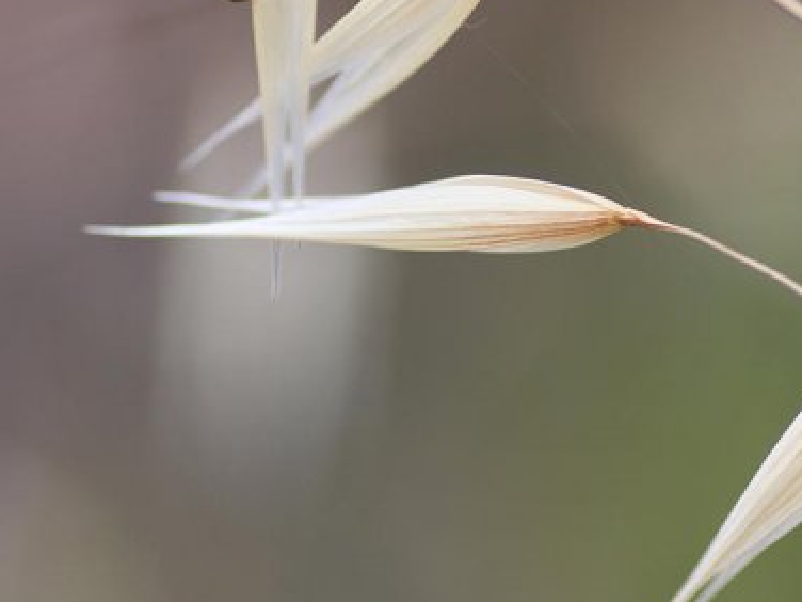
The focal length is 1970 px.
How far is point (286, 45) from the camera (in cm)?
11.0
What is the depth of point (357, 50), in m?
0.11
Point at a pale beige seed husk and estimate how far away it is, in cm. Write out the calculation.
Position in the image: (419, 218)
Opposite edges: (90, 231), (645, 218)
Apparent size = √((645 - 90)² + (231 - 218)²) = 555 px
True size ≈ 2.8 cm
Depth = focal length × true size / apparent size = 1970 × 2.8 / 555 = 9.9 cm
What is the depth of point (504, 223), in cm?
9.9
